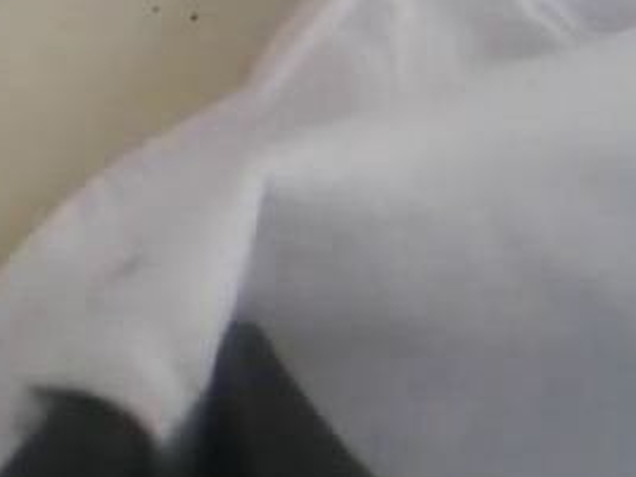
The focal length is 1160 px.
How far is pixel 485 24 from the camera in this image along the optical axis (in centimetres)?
24.4

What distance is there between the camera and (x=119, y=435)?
0.328ft

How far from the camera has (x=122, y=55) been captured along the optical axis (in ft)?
0.77

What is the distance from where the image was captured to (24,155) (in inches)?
8.78

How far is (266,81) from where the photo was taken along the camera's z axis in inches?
9.01
